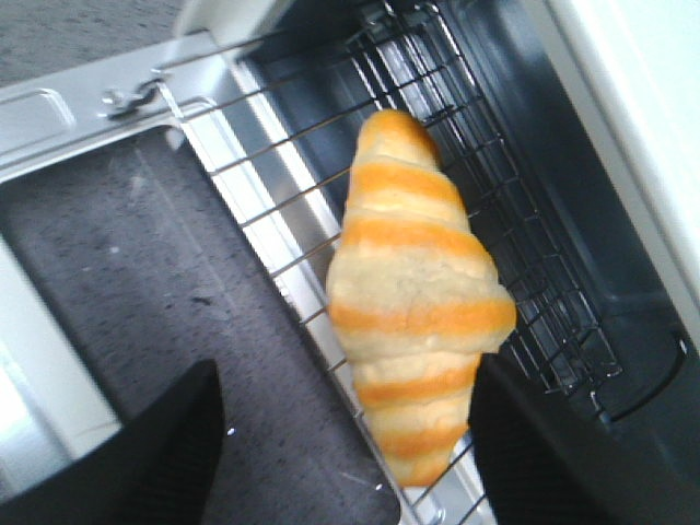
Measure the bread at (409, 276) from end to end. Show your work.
Actual size ≈ 13.4 cm
Edges: (359, 136), (464, 431)
Apparent size = √((464 − 359)² + (431 − 136)²) = 313 px
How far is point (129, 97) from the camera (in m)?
0.234
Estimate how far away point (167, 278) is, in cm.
26.5
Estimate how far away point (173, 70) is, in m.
0.244
